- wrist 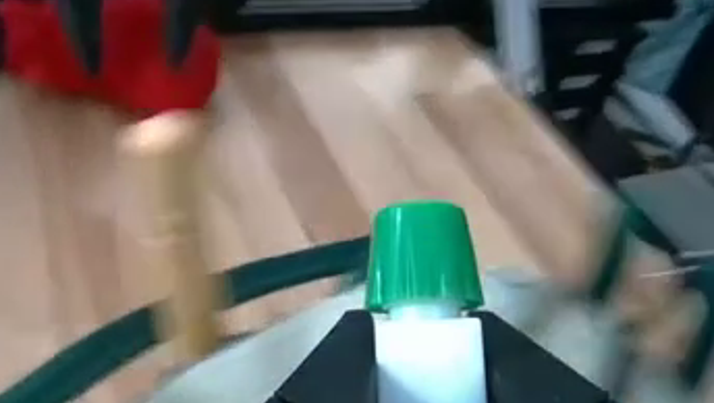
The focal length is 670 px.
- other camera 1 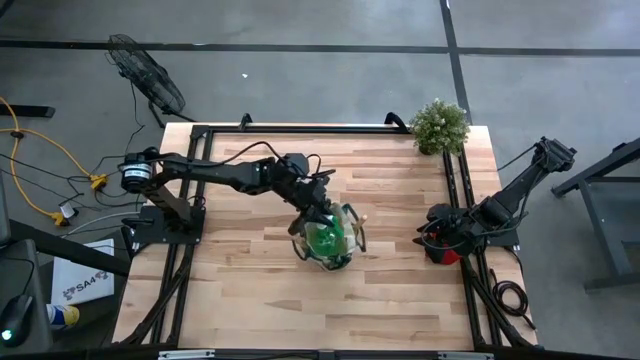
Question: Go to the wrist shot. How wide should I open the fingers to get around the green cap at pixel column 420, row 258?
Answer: 0.016 m

